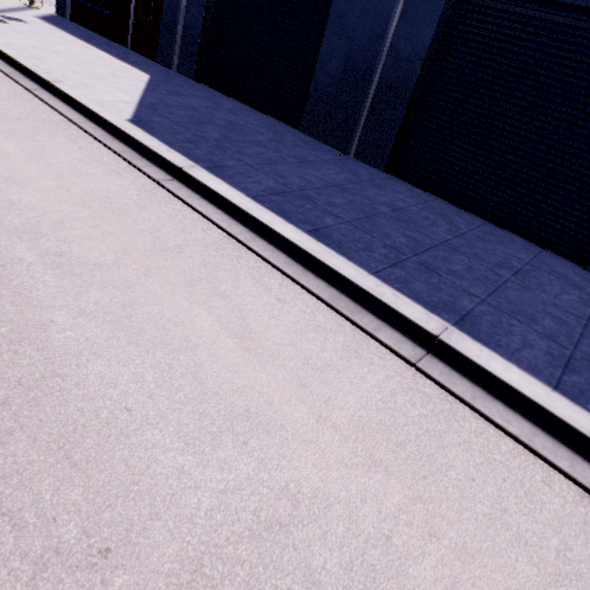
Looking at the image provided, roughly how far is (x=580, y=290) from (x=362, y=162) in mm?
5960

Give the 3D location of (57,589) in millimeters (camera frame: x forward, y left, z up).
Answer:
(2668, 1265, -1553)

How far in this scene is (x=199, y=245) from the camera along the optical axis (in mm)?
6035

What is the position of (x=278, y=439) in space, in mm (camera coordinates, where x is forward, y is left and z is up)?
(3817, 119, -1145)

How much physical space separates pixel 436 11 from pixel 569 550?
9.87 meters

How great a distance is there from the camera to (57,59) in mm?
11808

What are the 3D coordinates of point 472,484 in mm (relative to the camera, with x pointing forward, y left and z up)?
(3936, -1512, -1577)

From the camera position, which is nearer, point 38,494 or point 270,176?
point 38,494

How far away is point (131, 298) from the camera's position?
4.78m

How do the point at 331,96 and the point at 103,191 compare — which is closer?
the point at 103,191

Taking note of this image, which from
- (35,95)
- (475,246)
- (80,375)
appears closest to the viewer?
(80,375)

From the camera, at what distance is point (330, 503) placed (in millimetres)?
3474

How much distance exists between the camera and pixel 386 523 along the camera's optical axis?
345 centimetres

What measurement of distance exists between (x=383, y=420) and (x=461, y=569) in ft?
4.13

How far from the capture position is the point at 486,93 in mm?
9183

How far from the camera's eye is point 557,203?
29.4 ft

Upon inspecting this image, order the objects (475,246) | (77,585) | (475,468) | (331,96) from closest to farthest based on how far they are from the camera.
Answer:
(77,585) < (475,468) < (475,246) < (331,96)

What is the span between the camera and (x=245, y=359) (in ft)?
14.7

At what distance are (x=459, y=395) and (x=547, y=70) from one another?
293 inches

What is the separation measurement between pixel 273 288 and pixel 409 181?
680cm

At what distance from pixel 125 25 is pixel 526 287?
56.3ft

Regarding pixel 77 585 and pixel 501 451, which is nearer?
pixel 77 585

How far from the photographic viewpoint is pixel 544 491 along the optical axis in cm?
407
